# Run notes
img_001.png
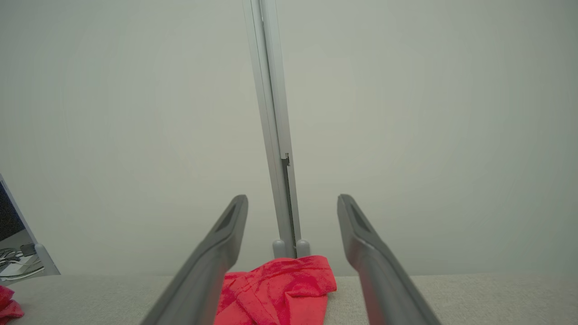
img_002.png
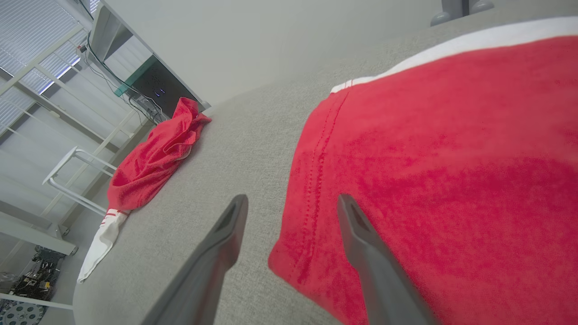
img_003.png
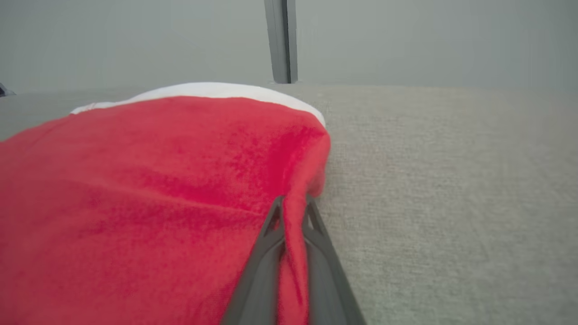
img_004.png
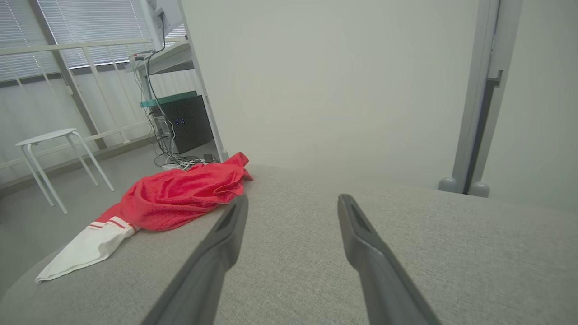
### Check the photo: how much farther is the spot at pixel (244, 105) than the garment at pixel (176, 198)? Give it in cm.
Compared with the garment at pixel (176, 198), the spot at pixel (244, 105) is farther from the lens by 55.2 centimeters.

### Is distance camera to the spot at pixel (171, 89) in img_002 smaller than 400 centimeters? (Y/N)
Y

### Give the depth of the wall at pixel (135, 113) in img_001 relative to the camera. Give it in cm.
The distance between the lens and the wall at pixel (135, 113) in img_001 is 58.0 centimeters.

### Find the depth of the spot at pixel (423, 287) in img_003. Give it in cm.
The estimated depth of the spot at pixel (423, 287) in img_003 from the camera is 8.6 centimeters.

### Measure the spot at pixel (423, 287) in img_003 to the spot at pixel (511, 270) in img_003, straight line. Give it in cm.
From the spot at pixel (423, 287) in img_003 to the spot at pixel (511, 270) in img_003 it is 4.0 centimeters.

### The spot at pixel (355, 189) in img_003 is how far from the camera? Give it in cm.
In camera coordinates, the spot at pixel (355, 189) in img_003 has a depth of 12.4 centimeters.

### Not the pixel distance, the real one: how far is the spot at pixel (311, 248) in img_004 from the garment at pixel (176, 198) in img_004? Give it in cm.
Straight-line distance, the spot at pixel (311, 248) in img_004 to the garment at pixel (176, 198) in img_004: 23.3 centimeters.

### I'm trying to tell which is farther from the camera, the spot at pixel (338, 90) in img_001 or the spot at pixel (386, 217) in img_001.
Of the spot at pixel (338, 90) in img_001 and the spot at pixel (386, 217) in img_001, the camera is farther from the spot at pixel (386, 217) in img_001.

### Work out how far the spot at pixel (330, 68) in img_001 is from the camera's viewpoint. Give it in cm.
The depth of the spot at pixel (330, 68) in img_001 is 47.9 centimeters.

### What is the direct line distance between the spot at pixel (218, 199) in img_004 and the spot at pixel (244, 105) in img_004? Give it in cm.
distance from the spot at pixel (218, 199) in img_004 to the spot at pixel (244, 105) in img_004 is roughly 66.3 centimeters

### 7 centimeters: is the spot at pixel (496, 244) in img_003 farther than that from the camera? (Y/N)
Y

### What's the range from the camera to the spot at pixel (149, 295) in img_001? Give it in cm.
The distance from the camera to the spot at pixel (149, 295) in img_001 comes out to 34.1 centimeters.

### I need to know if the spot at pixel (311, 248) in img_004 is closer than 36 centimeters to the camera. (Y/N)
Y

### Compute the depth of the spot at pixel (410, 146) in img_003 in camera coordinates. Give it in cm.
Seen from the camera, the spot at pixel (410, 146) in img_003 lies at a depth of 15.1 centimeters.

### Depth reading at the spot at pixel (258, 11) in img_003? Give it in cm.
By my estimate, the spot at pixel (258, 11) in img_003 is 47.2 centimeters from the camera.

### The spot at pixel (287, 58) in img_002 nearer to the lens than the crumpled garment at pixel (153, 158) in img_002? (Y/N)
N

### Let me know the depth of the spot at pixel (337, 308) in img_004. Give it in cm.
The estimated depth of the spot at pixel (337, 308) in img_004 from the camera is 18.1 centimeters.

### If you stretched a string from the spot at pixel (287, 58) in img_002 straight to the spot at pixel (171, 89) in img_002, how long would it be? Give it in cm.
The spot at pixel (171, 89) in img_002 lies at a distance from the spot at pixel (287, 58) in img_002 of about 168.2 centimeters.

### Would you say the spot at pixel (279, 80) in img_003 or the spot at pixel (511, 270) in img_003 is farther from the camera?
Between the spot at pixel (279, 80) in img_003 and the spot at pixel (511, 270) in img_003, the more distant from the lens is the spot at pixel (279, 80) in img_003.

